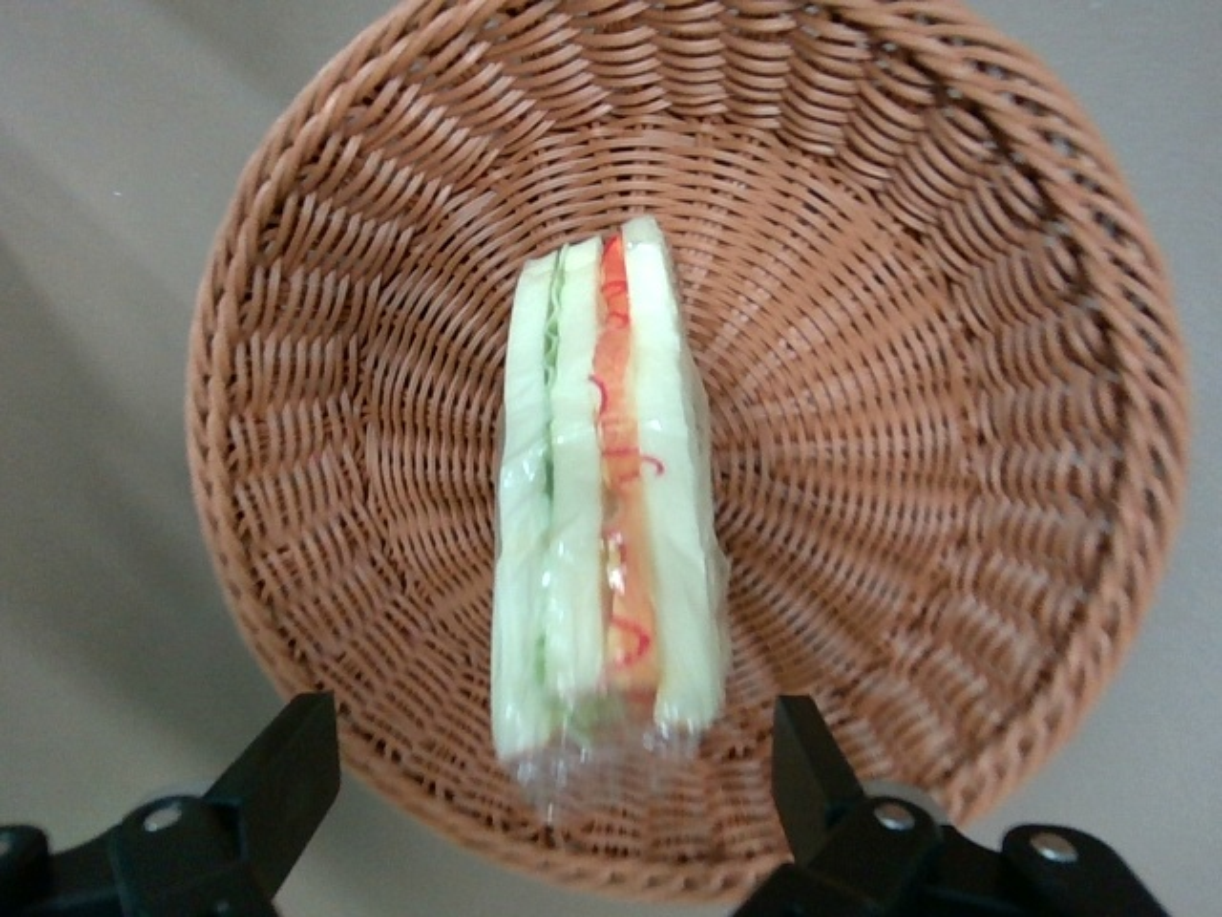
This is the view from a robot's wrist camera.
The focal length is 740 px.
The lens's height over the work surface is 0.265 metres.
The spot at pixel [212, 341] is 0.053 metres above the work surface.
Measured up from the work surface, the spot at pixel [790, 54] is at 0.037 metres.
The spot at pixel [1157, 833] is 0.000 metres above the work surface.
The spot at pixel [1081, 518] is 0.044 metres above the work surface.
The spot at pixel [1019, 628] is 0.039 metres above the work surface.
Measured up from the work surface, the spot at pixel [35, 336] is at 0.000 metres.
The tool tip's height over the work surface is 0.121 metres.
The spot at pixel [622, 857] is 0.048 metres above the work surface.
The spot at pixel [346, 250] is 0.026 metres above the work surface.
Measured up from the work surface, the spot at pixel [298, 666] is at 0.052 metres.
